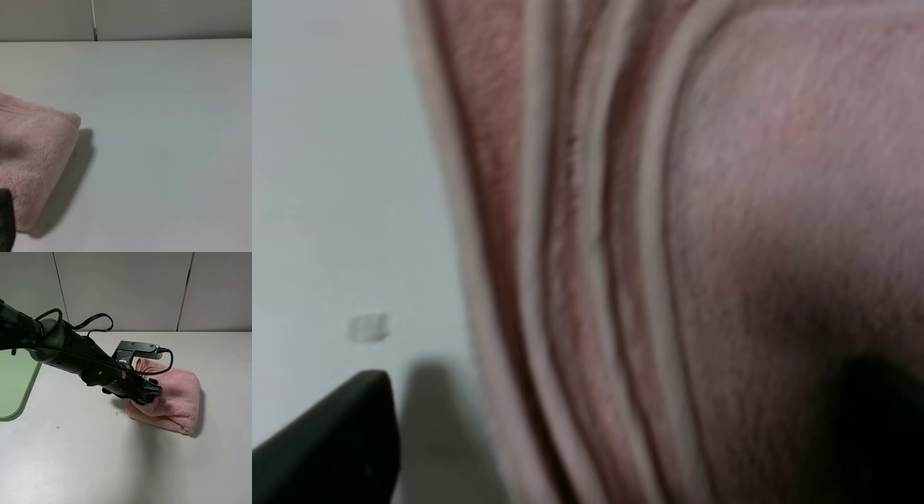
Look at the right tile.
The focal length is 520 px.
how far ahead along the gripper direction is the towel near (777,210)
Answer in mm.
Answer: 9
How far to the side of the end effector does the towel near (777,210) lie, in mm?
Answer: right: 35
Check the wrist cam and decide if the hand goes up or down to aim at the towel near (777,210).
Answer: up
